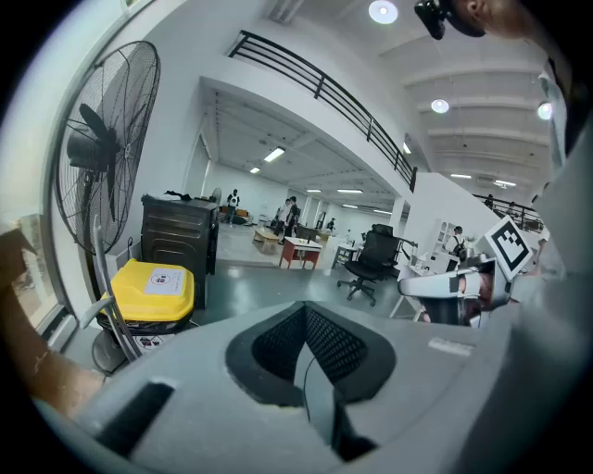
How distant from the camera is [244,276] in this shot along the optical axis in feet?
5.663

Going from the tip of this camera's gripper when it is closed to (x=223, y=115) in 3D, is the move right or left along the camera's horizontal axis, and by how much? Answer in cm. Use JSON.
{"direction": "left", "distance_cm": 163.3}

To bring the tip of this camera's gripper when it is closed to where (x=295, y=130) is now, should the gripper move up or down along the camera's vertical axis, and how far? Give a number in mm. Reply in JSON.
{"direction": "up", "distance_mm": 2222}

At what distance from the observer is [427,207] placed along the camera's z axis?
3782 mm

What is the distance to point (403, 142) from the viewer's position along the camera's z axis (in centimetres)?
361.6

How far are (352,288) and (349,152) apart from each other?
8.309ft

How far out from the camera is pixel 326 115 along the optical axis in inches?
74.78

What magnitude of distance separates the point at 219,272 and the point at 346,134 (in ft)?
10.057

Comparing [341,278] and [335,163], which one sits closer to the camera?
[341,278]

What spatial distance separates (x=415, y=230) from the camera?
4.088m

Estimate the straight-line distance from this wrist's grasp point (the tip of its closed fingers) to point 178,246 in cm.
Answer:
107.7

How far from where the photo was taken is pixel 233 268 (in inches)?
72.41

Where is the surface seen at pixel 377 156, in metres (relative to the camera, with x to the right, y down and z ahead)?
(1.790, -1.799, 2.744)

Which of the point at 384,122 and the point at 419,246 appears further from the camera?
the point at 419,246

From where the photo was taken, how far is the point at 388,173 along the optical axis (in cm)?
309.2

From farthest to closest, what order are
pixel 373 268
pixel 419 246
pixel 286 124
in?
1. pixel 419 246
2. pixel 286 124
3. pixel 373 268

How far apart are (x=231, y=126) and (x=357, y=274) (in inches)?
161.09

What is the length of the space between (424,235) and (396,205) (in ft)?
4.879

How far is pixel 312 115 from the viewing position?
179.1 cm

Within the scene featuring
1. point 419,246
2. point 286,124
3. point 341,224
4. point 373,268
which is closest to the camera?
point 373,268

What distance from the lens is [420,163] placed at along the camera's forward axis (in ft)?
14.045

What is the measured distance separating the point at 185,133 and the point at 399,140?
5.599 metres

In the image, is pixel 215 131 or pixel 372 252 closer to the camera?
pixel 372 252

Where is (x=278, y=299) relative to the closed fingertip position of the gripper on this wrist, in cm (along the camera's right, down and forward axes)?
(-24.6, 67.0, 135.1)

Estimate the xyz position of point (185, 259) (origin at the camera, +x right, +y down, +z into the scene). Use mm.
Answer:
(-810, 179, 824)

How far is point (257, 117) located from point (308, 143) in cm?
123.1

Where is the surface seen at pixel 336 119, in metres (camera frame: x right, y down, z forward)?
(0.647, -2.021, 2.009)
